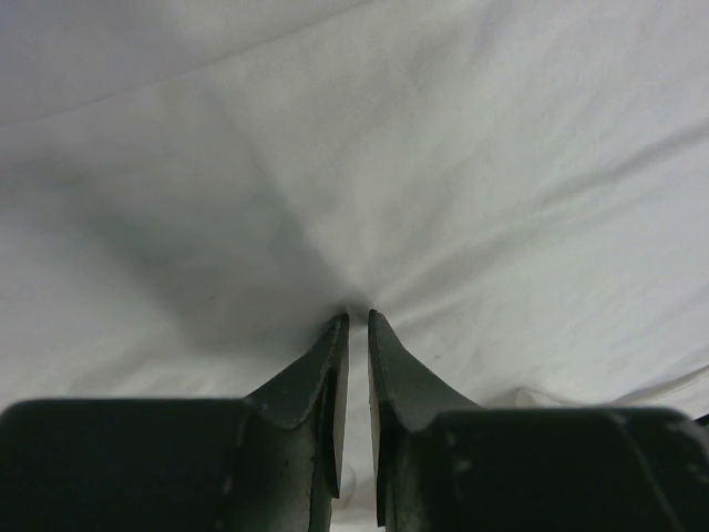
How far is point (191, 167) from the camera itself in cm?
10.3

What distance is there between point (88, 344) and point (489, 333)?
143mm

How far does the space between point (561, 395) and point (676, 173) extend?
0.133 metres

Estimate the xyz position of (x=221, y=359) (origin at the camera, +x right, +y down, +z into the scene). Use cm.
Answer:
(-4.7, 3.1, 14.6)

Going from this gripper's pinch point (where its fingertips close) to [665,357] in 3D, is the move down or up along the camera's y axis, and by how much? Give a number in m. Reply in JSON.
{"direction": "down", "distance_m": 0.032}

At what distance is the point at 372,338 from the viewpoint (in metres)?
0.127

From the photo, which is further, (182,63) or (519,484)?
(182,63)

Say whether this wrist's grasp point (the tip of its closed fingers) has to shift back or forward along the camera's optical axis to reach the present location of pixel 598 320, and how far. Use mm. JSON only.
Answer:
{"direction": "forward", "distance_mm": 47}

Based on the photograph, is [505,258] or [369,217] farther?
[505,258]

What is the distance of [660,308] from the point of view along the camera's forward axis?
20.5cm

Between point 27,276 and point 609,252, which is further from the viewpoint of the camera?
point 609,252

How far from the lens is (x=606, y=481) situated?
0.100ft

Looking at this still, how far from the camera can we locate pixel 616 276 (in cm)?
17.8

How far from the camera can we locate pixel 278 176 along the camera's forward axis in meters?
0.110

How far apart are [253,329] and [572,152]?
11.4cm

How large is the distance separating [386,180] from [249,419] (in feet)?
0.297

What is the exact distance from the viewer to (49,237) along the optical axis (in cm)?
10.4

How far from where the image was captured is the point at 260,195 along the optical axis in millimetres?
112

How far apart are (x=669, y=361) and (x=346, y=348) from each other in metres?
0.210

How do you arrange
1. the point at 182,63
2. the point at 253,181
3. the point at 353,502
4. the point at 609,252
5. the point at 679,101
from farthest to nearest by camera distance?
1. the point at 353,502
2. the point at 609,252
3. the point at 679,101
4. the point at 253,181
5. the point at 182,63

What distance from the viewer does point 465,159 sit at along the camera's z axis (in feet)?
0.400

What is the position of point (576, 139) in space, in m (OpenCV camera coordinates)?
(0.064, -0.038, 0.128)

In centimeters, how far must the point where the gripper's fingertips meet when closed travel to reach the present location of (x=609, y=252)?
10.2

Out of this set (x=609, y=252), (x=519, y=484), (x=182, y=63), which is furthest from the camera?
(x=609, y=252)

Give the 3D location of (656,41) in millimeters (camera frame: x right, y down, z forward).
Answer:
(79, -60, 115)

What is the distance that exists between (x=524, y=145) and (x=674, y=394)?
0.822 ft

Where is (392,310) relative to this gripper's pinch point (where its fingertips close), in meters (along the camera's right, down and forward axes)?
(0.013, -0.003, 0.004)
